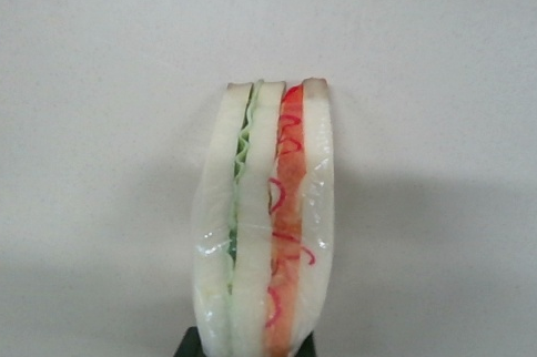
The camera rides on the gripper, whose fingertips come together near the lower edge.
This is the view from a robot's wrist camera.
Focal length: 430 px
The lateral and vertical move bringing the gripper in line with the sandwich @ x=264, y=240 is 5 millimeters right and 45 millimeters up.
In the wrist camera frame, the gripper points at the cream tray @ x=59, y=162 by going up.
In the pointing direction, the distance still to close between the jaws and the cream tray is 57 millimeters.
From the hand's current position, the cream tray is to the left.
